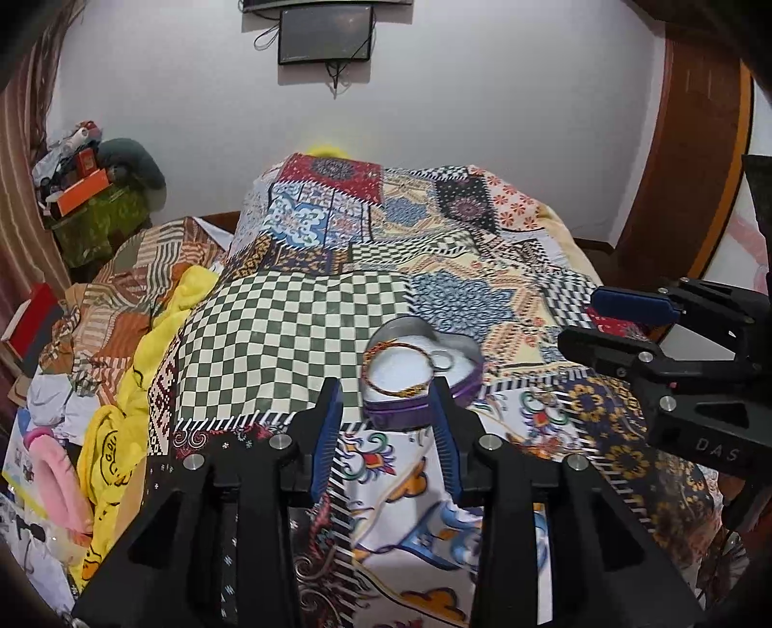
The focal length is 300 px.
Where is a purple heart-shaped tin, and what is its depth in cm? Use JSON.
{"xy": [410, 415], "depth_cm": 20.8}
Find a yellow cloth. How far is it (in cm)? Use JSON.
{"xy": [144, 348], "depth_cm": 31.7}
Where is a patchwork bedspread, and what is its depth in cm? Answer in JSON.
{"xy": [299, 329], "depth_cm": 28.7}
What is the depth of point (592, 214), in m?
1.666
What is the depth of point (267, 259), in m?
0.401
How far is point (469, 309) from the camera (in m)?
0.338
